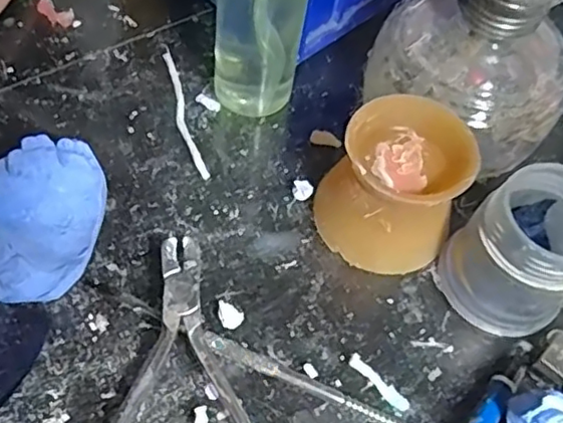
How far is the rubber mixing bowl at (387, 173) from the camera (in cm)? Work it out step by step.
Opposite edges: (436, 102), (353, 267)
Physical size ~ 6.7 cm
Size in the image = sqrt((436 - 353)**2 + (267 - 102)**2) = 185 px
Focal length ~ 630 px
Distance from the camera = focal length * physical size / size in the image = 630 * 6.7 / 185 = 22.8 cm
